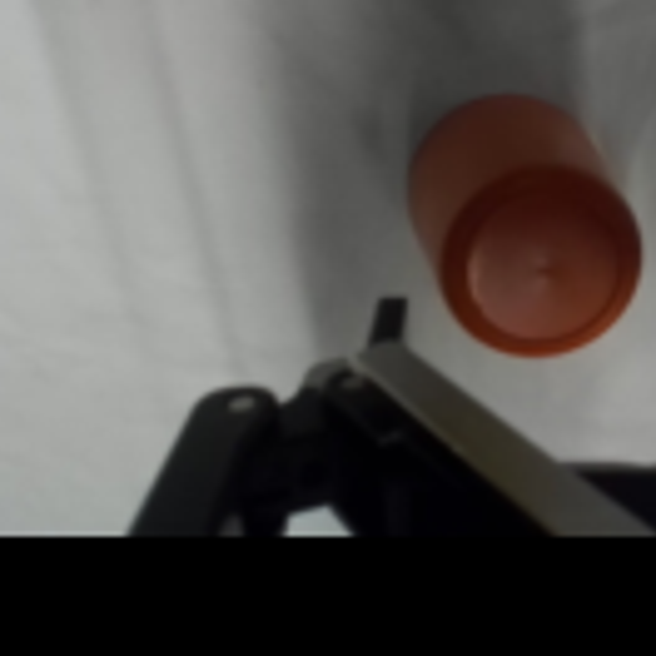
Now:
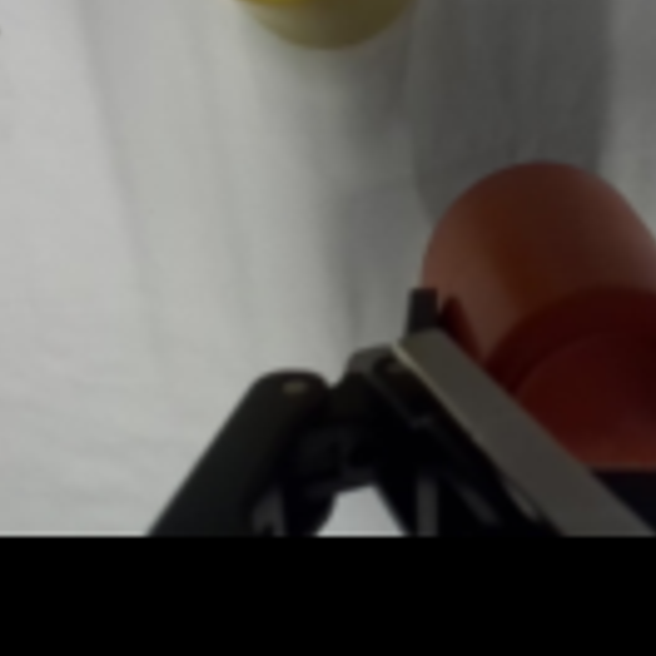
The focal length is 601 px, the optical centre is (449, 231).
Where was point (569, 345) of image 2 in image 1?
moved
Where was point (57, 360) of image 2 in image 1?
[161, 263]
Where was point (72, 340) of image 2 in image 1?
[176, 239]
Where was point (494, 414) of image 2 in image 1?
on the gripper
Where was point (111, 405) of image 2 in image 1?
[222, 311]
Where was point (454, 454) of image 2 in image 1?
on the gripper
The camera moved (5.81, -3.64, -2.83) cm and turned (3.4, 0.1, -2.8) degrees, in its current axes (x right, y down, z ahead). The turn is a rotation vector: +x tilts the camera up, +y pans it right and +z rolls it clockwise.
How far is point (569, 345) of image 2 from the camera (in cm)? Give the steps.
In image 1: it moved, so can't triangulate
Depth ~ 11.2 cm
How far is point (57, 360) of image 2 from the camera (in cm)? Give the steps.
In image 1: (161, 263)
Lens distortion: small
With the camera's turn undone = (161, 263) rotated by (-3.4, -0.1, 2.8) degrees = (156, 285)
Disparity in x = 156 - 57 = 99 px
Pixels from centre = 156 - 449 = -293 px
Depth = (focal length * move right - pixels from centre * move ahead) / disparity = (601 * 5.81 - (-293) * (-2.83)) / 99 = (3491.81 - 829.19) / 99 = 2662.62 / 99 = 26.9 cm
